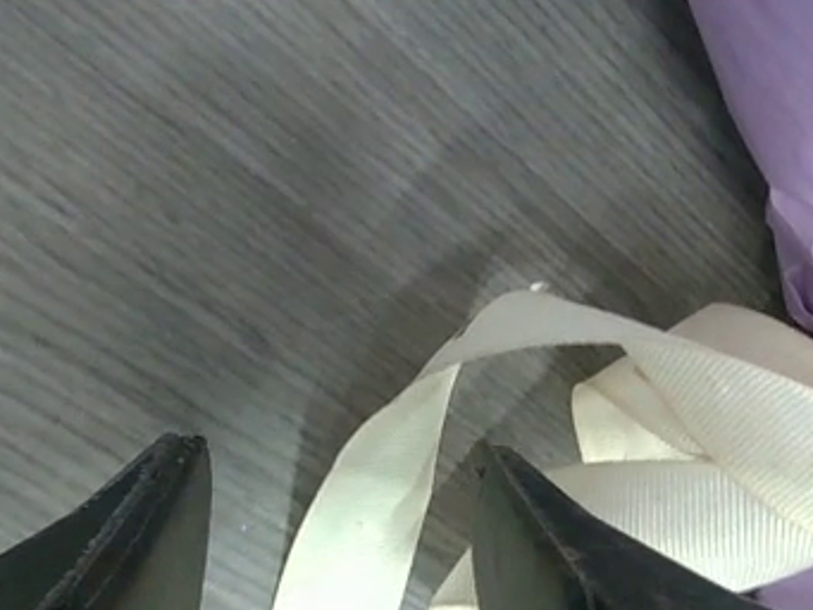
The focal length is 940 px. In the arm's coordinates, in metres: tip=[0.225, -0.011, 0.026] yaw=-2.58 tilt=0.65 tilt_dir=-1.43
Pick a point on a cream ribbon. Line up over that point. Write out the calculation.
Cream ribbon: pixel (749, 449)
Going straight down, the gripper lands at: (311, 433)
Offset right in the image ≈ 0.052 m
Offset up in the image ≈ 0.008 m
Image right, in the arm's axes = (cos(yaw), sin(yaw)) = (cos(-2.58), sin(-2.58)) = (-0.846, -0.533)
Image up, in the arm's axes = (-sin(yaw), cos(yaw)) = (0.533, -0.846)
Move = offset right * image right + offset up * image up = 0.052 * (-0.846, -0.533) + 0.008 * (0.533, -0.846) = (-0.040, -0.034) m
New position = tip + move = (0.225, -0.011) + (-0.040, -0.034) = (0.185, -0.045) m
Distance to move = sqrt((-0.040)^2 + (-0.034)^2) = 0.052 m
Already lined up (within 0.02 m)? 0.052 >= 0.02, so no
